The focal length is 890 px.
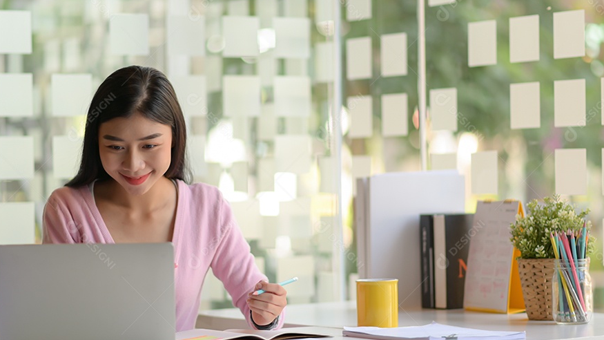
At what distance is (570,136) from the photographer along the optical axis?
287cm

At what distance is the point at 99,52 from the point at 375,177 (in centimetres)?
132

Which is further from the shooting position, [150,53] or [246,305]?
[150,53]

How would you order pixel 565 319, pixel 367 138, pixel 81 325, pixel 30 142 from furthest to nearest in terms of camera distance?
1. pixel 367 138
2. pixel 30 142
3. pixel 565 319
4. pixel 81 325

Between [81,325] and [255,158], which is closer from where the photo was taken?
[81,325]

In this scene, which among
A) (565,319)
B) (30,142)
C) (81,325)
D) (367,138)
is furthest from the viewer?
(367,138)

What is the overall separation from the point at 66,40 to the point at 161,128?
1.42 m

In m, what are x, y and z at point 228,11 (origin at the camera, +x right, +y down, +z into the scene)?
(-0.30, -0.65, 3.66)

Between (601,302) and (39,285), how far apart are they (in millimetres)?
1962

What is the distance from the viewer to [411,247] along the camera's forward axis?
8.49 ft

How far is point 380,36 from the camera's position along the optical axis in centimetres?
369

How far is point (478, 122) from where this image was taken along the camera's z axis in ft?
10.8

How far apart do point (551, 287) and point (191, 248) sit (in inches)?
33.3

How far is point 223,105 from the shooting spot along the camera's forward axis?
11.9 feet

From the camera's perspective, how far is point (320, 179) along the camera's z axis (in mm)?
3857

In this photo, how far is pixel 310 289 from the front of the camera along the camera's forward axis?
382 cm

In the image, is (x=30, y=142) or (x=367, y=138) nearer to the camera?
(x=30, y=142)

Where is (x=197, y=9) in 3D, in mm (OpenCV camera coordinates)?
(-417, -642, 3565)

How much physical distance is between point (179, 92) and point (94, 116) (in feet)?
5.00

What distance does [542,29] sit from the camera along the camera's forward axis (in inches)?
116

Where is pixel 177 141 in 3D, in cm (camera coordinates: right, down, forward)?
(-30, -7, 214)

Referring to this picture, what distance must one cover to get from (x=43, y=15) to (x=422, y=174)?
5.05 ft

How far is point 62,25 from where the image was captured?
326cm
